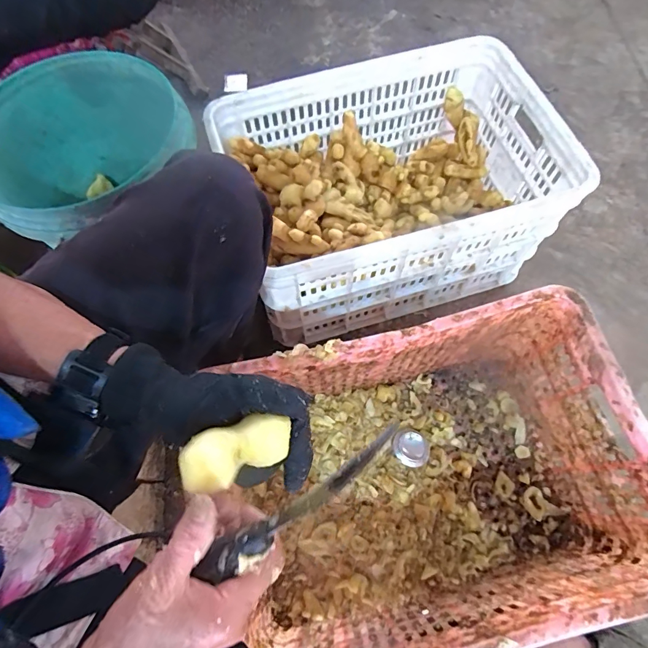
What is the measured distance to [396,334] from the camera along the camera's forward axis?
1.700ft

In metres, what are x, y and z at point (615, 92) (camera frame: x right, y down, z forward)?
(0.713, -0.566, 1.014)

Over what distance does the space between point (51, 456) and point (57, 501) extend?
37mm

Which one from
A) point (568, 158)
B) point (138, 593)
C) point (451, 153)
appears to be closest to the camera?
point (138, 593)

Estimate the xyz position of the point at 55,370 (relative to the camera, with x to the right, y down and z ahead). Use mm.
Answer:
(-214, 37, 331)

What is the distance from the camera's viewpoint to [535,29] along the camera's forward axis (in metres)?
1.108

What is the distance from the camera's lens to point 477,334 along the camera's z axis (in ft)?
1.921

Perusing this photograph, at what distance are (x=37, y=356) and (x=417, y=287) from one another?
1.874ft

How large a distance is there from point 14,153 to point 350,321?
61.4cm

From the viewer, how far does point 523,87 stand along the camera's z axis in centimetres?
67.3

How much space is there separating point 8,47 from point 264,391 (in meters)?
0.783

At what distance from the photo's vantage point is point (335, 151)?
2.530 feet

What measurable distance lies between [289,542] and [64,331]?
0.471 meters

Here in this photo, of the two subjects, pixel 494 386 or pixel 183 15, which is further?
pixel 183 15

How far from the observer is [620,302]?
81.9cm

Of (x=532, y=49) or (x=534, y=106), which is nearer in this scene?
(x=534, y=106)

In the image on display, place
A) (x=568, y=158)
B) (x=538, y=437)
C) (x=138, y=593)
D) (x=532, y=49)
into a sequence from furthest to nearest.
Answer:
(x=532, y=49)
(x=538, y=437)
(x=568, y=158)
(x=138, y=593)

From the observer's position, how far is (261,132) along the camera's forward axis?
744mm

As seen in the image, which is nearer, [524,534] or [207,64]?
[524,534]

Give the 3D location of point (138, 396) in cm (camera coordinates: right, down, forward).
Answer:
(-14.8, 5.8, 33.0)

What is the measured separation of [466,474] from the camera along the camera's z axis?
0.690 metres

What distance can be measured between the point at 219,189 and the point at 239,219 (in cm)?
3.7

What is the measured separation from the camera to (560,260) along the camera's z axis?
0.855 meters
